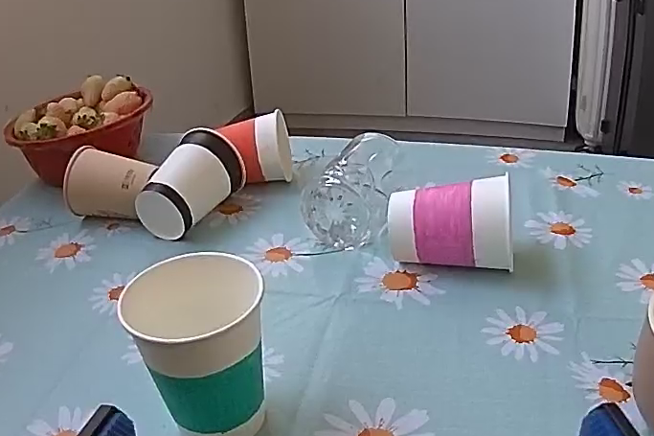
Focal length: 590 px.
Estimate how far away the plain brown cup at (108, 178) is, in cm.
55.4
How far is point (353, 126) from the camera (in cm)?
188.6
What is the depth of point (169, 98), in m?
1.445
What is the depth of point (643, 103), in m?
1.159
